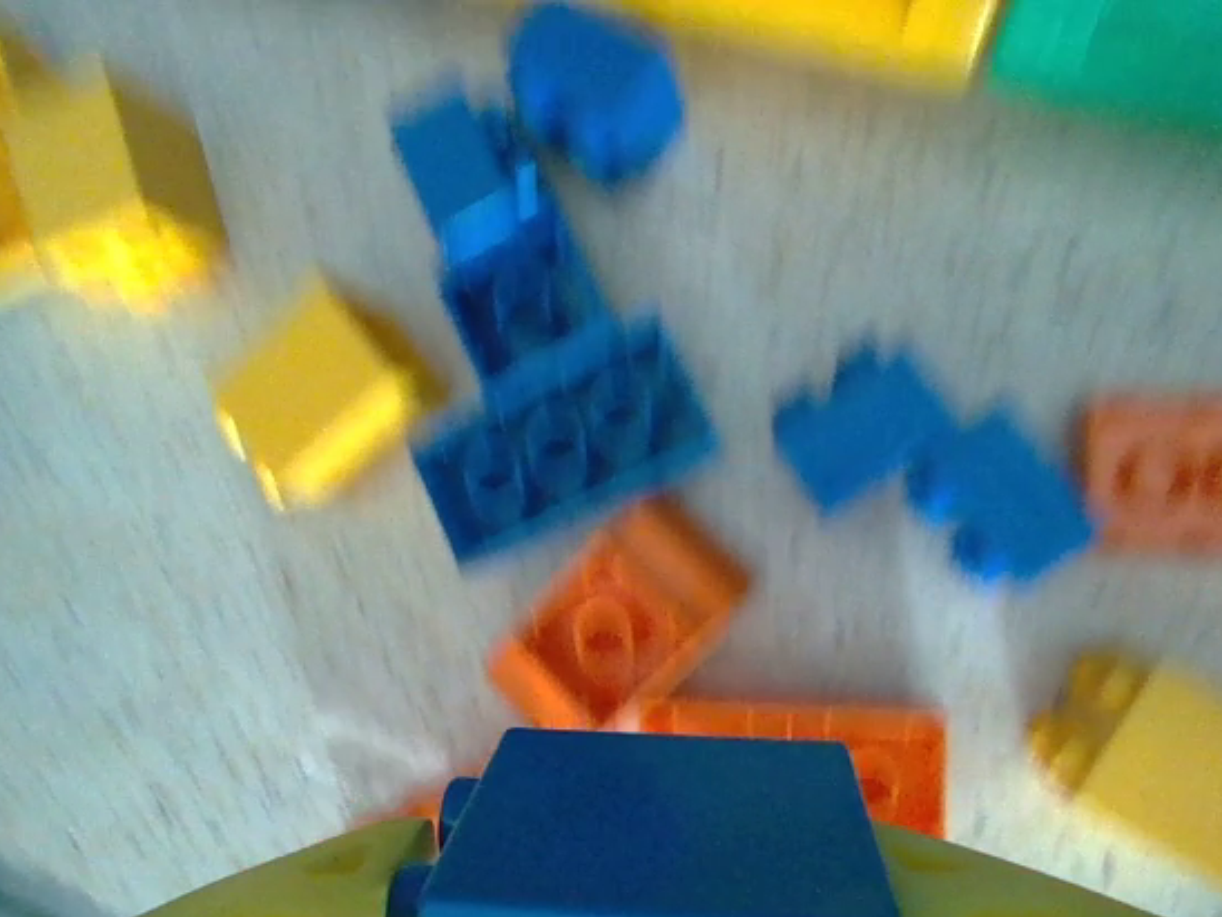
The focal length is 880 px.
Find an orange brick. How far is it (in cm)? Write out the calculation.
Position in the image: (1205, 474)
Edges: (1209, 396), (1209, 552)
Span in pixels = 552 - 396 = 156 px
Actual span ~ 3.3 cm
Distance = focal length * actual span / span in pixels = 880 * 3.3 / 156 = 18.6 cm
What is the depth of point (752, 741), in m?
0.09
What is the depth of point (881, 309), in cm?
19.7
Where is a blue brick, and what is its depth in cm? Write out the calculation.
Position in the image: (634, 913)
Edges: (422, 900), (893, 900)
Span in pixels = 893 - 422 = 471 px
Actual span ~ 3.9 cm
Distance = focal length * actual span / span in pixels = 880 * 3.9 / 471 = 7.3 cm
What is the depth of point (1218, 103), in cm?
15.4
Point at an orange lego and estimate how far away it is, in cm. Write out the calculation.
Position in the image: (650, 596)
Edges: (563, 576), (680, 680)
Span in pixels = sqrt((680 - 563)**2 + (680 - 576)**2) = 157 px
Actual span ~ 3.4 cm
Distance = focal length * actual span / span in pixels = 880 * 3.4 / 157 = 19.1 cm
